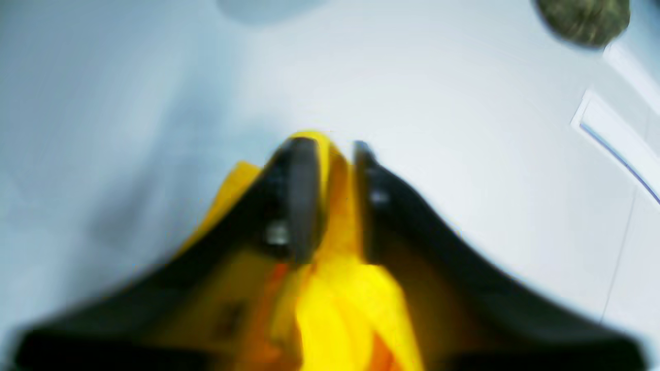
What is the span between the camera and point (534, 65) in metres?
0.394

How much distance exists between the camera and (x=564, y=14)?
43.3 centimetres

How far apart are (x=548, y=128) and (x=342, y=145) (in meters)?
0.276

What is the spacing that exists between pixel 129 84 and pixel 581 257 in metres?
0.478

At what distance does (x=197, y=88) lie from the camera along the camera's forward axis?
0.886ft

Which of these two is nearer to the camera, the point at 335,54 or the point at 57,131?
the point at 57,131

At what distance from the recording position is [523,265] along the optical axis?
27.4 centimetres

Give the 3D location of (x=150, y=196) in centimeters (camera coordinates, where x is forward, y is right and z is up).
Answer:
(22.5, -14.4, -0.8)

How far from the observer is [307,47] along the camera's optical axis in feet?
1.046

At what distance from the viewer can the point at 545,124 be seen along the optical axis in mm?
355

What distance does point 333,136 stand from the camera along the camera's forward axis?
282 millimetres

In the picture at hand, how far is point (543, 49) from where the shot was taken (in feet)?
1.353

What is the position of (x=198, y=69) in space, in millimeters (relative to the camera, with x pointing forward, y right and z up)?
(278, -131, 115)

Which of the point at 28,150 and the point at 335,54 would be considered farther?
the point at 335,54

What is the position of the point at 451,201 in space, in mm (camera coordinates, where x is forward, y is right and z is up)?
(283, 121, -16)

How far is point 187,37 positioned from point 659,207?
0.587 m

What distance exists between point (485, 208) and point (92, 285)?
13.39 inches

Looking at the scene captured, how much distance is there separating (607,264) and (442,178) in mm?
200

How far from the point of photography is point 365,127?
0.295 m

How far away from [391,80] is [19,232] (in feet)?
1.156

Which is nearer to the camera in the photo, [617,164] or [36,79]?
[36,79]
